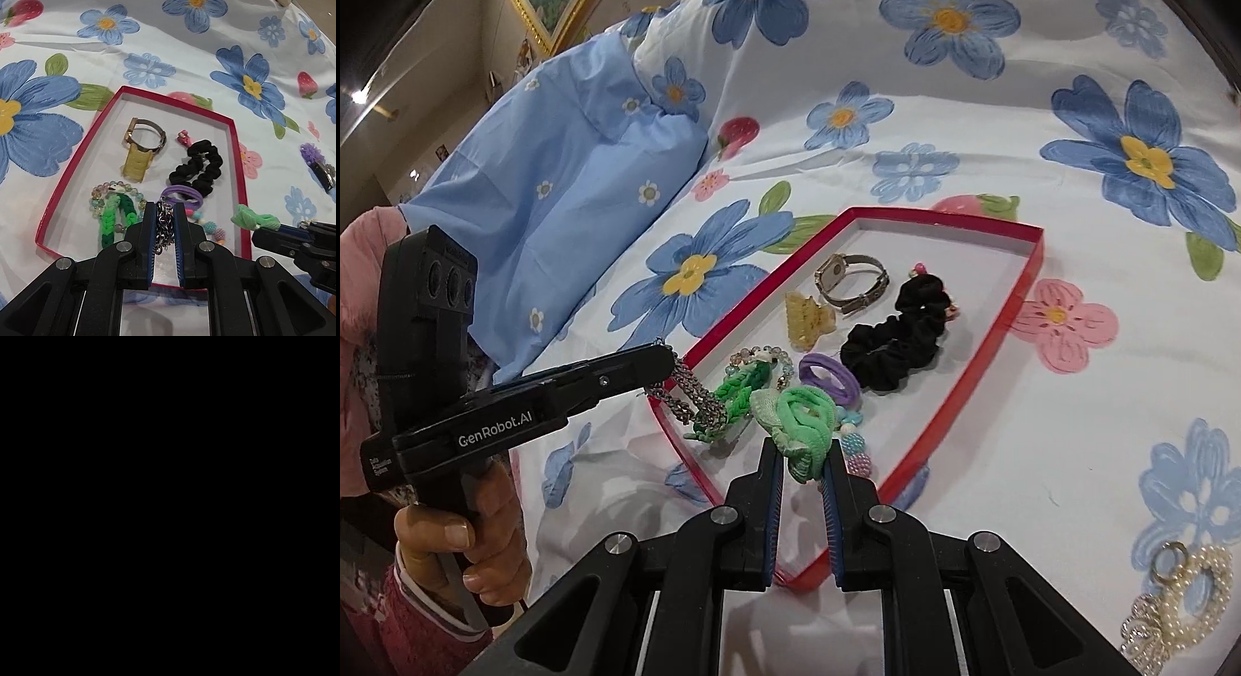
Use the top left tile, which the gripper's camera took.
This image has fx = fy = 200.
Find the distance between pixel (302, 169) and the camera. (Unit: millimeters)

Approx. 382 mm.

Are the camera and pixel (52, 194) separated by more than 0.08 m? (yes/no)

Yes.

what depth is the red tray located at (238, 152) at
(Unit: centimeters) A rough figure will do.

Approx. 29 cm.

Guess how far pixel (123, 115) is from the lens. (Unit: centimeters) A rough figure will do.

Approx. 30 cm.

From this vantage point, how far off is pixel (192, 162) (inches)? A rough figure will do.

Approx. 10 in.

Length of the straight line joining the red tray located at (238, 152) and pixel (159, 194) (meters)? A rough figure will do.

Approx. 0.14 m.

